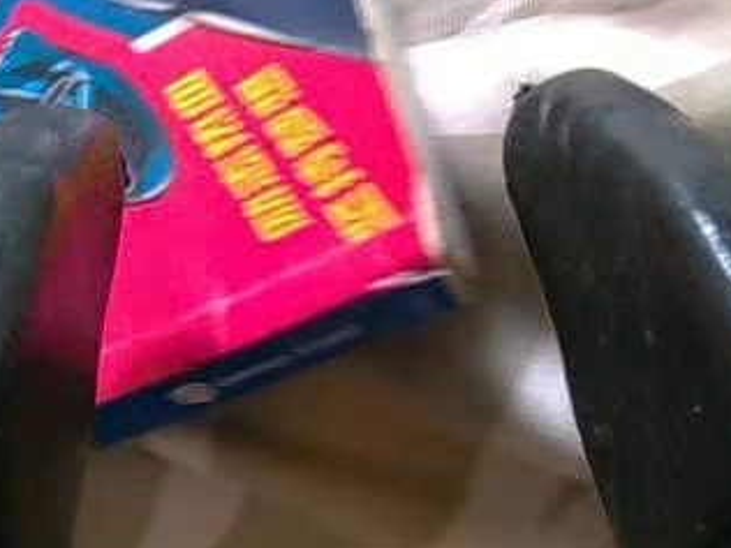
I need the depth offset of the spot at pixel column 181, row 410 relative to the spot at pixel column 623, row 232, please. Give it in cm.
Answer:
4.4 cm
The spot at pixel column 586, row 176 — depth in cm?
Answer:
8.1 cm
Compare the depth of the spot at pixel column 232, row 223 and the spot at pixel column 614, row 306; which is closer to the camera?
Answer:
the spot at pixel column 614, row 306
I want to know how far the spot at pixel column 181, row 410 is from the spot at pixel column 232, row 223. Give it in cm.
Answer:
2.5 cm
distance from camera to the spot at pixel column 484, row 126 in cm?
Answer:
12.4 cm
